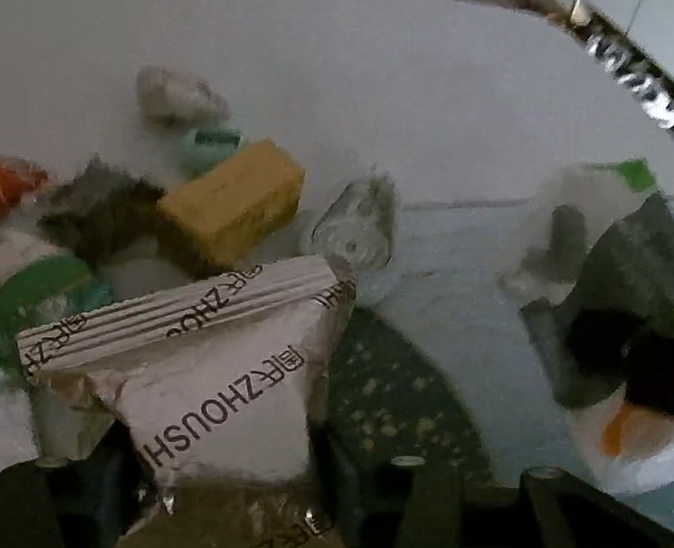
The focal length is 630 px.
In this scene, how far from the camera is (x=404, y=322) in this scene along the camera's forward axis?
0.940 ft

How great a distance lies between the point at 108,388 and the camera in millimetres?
119

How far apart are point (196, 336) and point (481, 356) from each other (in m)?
0.18

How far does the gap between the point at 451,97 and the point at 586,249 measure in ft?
0.85

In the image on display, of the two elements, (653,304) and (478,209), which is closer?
(653,304)

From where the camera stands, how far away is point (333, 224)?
0.981ft

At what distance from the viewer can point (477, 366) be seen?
279 millimetres

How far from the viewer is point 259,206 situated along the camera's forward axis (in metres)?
0.28

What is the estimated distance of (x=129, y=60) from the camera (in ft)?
1.26

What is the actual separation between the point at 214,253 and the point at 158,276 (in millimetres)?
32

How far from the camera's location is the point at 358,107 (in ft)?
1.29

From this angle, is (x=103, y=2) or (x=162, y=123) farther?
(x=103, y=2)

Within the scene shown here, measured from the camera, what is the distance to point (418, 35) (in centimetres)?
48.1

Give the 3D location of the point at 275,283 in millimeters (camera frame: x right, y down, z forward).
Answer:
(-14, 2, 140)

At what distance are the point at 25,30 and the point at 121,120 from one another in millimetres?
141

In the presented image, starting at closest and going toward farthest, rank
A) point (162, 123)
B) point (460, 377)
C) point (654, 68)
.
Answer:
point (460, 377)
point (162, 123)
point (654, 68)

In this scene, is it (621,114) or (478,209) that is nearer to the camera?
(478,209)

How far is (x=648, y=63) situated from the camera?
2.11 metres

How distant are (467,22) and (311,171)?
0.905 feet

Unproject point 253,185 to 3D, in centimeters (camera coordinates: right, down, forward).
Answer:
(-3.7, -4.0, 28.0)

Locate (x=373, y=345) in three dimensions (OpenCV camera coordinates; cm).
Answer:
(1.6, 3.1, 27.3)

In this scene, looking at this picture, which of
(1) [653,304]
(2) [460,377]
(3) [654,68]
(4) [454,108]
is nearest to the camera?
(1) [653,304]

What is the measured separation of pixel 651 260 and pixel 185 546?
6.20 inches
